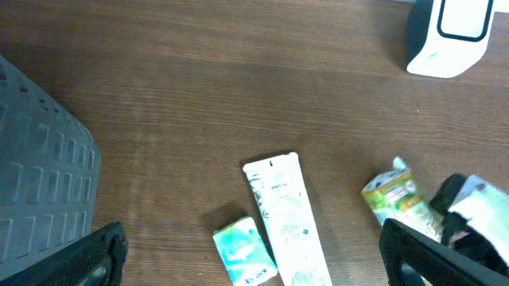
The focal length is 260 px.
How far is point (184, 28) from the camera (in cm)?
39.5
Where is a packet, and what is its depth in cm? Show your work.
Position in the image: (394, 199)
Endpoints: (380, 224), (422, 196)
Size in pixels = √((422 − 380)² + (224 − 196)²) = 50 px
Real size ≈ 6.2 cm
Depth = focal length × real size ÷ size in pixels = 260 × 6.2 ÷ 50 = 32.2 cm
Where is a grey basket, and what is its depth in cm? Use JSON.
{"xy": [40, 182], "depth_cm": 20.1}
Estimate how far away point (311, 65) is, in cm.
40.1
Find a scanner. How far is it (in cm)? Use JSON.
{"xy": [450, 36], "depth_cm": 35.7}
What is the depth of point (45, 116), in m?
0.21
